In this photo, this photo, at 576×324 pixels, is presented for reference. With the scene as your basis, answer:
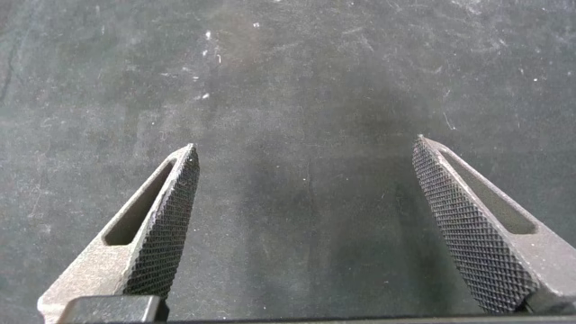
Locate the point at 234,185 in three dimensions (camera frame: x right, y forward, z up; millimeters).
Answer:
(-33, 199, -17)

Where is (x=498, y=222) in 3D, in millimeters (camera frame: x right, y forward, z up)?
(58, 77, -17)

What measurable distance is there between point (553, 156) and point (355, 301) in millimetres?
168

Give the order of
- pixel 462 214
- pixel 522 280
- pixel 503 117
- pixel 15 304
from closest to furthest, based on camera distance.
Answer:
1. pixel 522 280
2. pixel 462 214
3. pixel 15 304
4. pixel 503 117

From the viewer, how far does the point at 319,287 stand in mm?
176

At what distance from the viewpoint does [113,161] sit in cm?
21.0

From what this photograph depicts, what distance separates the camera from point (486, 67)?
0.22m

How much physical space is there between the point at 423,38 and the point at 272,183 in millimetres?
171

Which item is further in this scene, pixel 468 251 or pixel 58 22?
pixel 58 22

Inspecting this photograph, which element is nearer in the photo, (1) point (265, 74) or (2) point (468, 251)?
(2) point (468, 251)

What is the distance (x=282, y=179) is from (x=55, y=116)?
0.19 m

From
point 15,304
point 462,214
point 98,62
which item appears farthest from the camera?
point 98,62

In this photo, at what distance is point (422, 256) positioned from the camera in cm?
17.9

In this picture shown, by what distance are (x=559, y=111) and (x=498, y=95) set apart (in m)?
0.04

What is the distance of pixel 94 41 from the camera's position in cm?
24.9

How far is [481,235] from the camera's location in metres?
0.08

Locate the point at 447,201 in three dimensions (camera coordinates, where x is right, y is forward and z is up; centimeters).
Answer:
(5.6, 9.7, -1.3)

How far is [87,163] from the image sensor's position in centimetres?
21.0

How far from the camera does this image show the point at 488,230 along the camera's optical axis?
0.256 ft

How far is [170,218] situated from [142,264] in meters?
0.02

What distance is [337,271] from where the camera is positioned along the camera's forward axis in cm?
17.8

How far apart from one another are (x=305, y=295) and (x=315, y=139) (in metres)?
0.10

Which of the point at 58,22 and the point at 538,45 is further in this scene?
the point at 58,22
